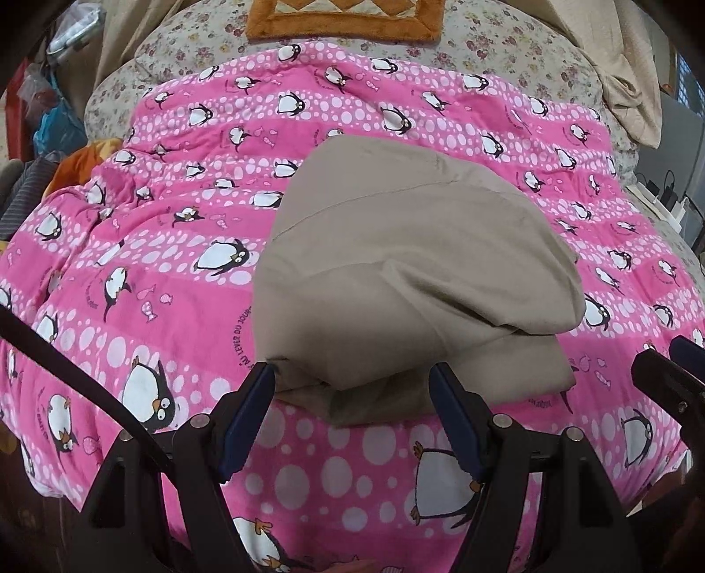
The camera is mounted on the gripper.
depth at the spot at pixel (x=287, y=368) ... 4.9 in
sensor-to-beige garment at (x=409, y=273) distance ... 5.1 in
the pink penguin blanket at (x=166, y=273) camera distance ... 7.8 in
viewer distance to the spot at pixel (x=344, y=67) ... 13.5 in
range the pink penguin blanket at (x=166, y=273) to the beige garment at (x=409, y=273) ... 8.0 in
